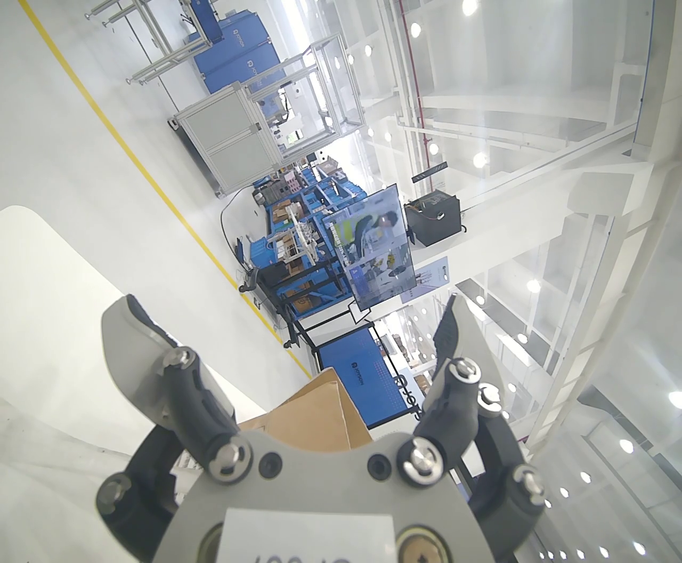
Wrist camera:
(1) Estimate how far from the lens the surface at x=525, y=316 is.
Solution: about 26.5 feet
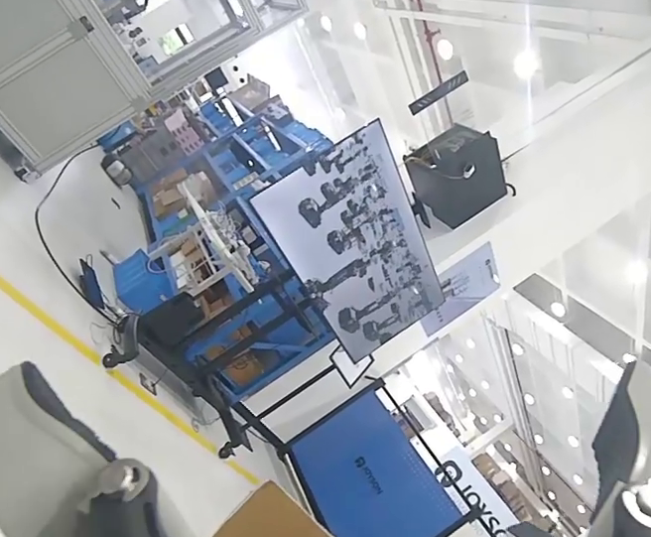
(2) Estimate how far from the lens the surface at x=145, y=87 is.
Solution: about 10.4 feet
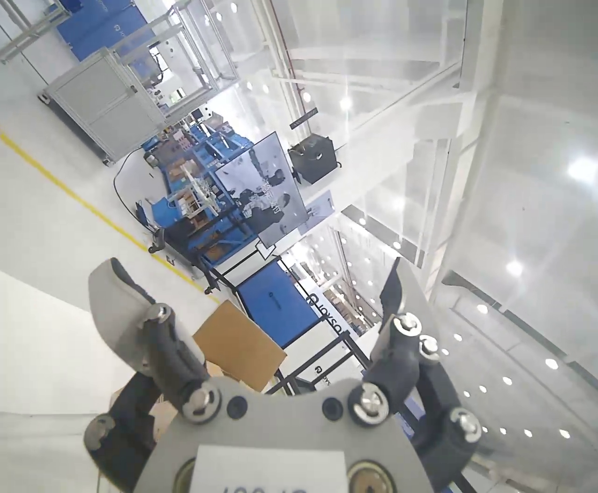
(3) Estimate how far from the lens the surface at x=414, y=230 is.
Solution: about 30.5 feet
